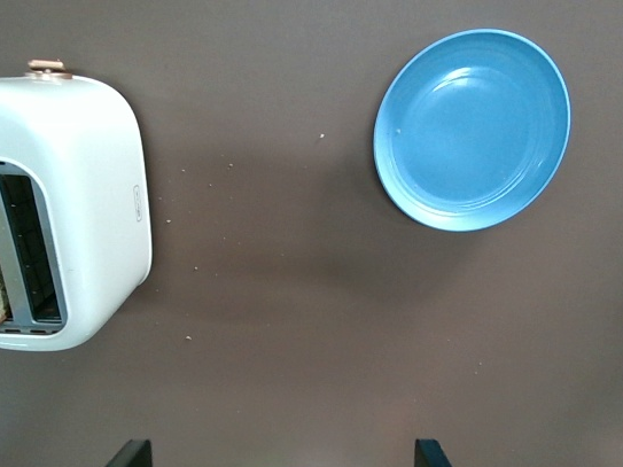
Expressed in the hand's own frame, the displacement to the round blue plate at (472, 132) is 7 inches right, 8 inches up and 13 inches forward.
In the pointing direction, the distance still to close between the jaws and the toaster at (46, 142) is 7 inches.
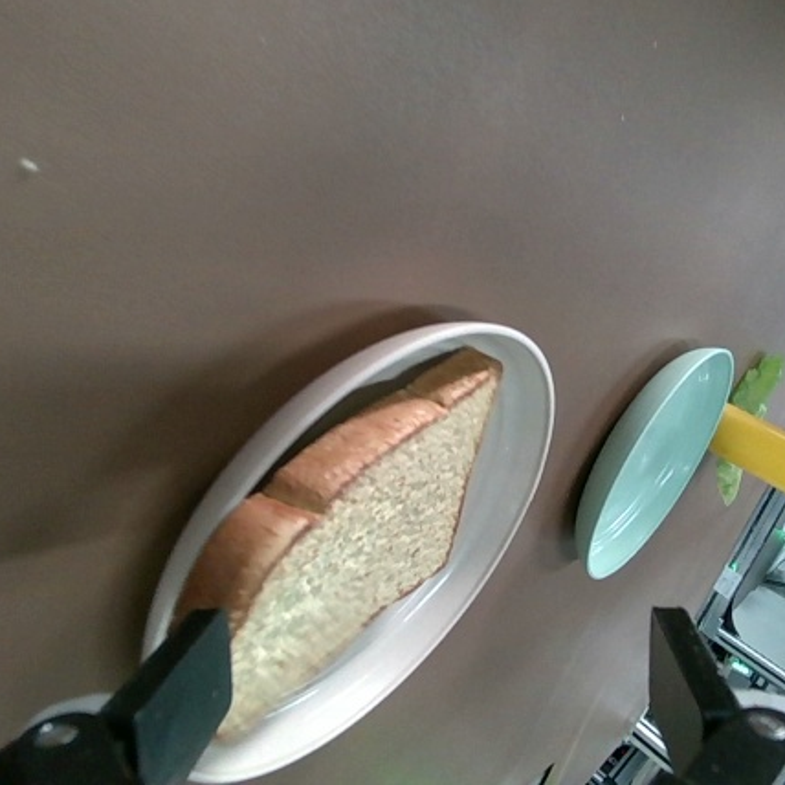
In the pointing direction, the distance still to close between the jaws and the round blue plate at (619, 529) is 16 inches.
